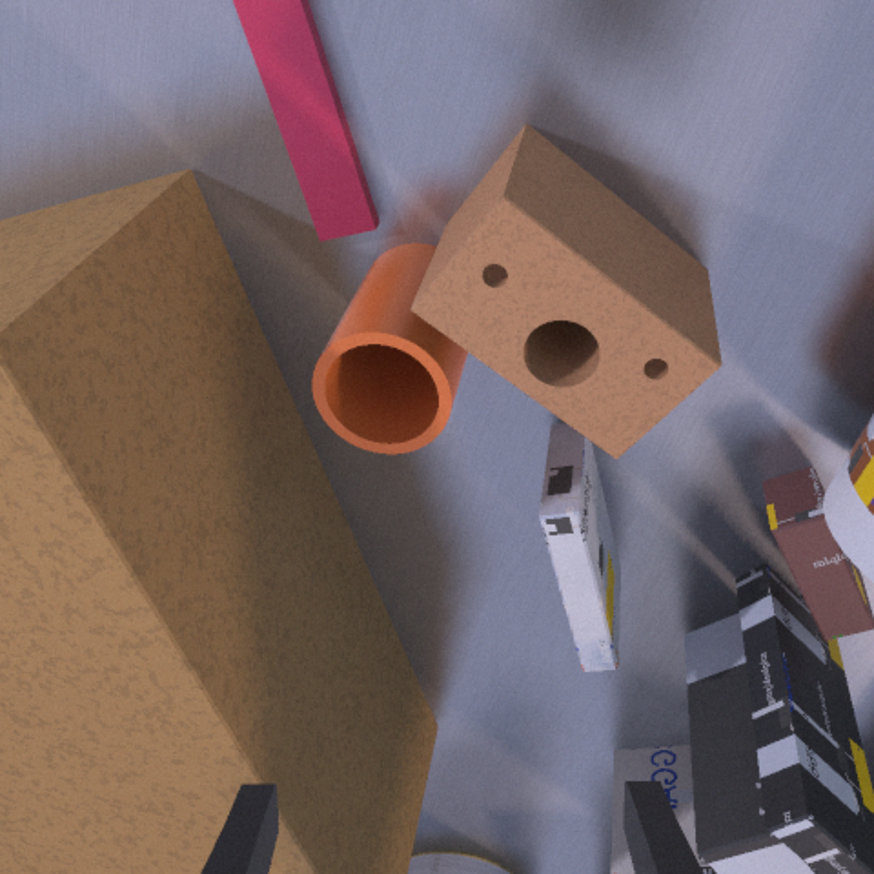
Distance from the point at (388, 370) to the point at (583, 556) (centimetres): 7.9
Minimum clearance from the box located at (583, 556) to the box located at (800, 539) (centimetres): 5.1
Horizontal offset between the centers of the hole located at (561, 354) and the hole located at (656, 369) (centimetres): 2.3
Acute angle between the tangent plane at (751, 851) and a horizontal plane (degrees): 1
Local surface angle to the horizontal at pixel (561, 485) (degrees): 90
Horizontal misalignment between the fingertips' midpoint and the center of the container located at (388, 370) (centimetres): 4.1
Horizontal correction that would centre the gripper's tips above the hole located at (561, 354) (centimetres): 0.7
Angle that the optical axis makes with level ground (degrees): 54
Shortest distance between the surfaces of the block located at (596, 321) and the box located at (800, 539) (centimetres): 6.5
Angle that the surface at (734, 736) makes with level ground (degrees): 90
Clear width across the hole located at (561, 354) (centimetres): 1.9
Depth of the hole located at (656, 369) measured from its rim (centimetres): 0.5
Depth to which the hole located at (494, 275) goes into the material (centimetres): 0.4
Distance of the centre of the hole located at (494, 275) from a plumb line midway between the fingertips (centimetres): 2.3
